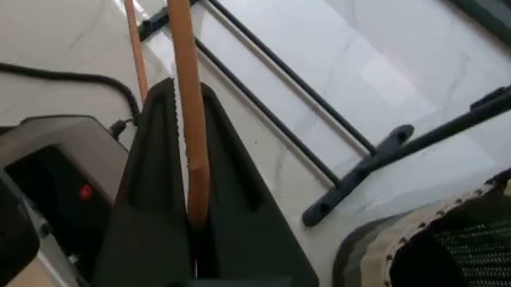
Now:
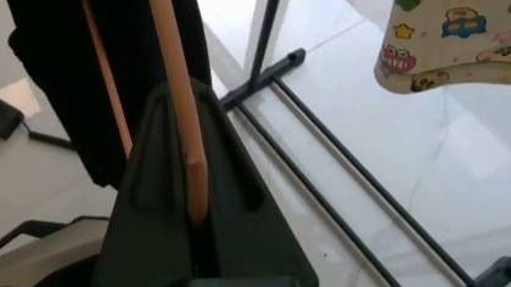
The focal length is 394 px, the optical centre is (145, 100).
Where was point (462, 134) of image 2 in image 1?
[366, 30]
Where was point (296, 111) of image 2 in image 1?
[225, 21]
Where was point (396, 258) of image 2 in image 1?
[313, 137]
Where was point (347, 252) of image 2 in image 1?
[274, 137]
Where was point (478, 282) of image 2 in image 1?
[378, 147]
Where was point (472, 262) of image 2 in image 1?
[375, 133]
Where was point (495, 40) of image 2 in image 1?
out of view
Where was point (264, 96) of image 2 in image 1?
[196, 11]
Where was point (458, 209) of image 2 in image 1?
[363, 93]
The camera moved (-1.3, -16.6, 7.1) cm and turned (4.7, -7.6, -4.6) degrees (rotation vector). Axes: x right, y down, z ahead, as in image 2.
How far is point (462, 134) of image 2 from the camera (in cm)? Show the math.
Same point in image 1: (366, 30)
Lens distortion: too large to triangulate
Depth ≈ 115.3 cm
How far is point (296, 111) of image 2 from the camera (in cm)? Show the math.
Same point in image 1: (225, 21)
Lens distortion: small
Without the rotation = (225, 21) rotated by (-4.7, 7.6, 4.6) degrees = (285, 61)
Shift in y = 61 - 111 = -50 px
Pixels from centre = 61 - 100 = -39 px
Depth = (focal length * move down - pixels from centre * move ahead) / shift = (394 * (-16.6) - (-39) * 7.1) / (-50) = (-6540.4 - (-276.9)) / (-50) = -6263.5 / (-50) = 125.3 cm
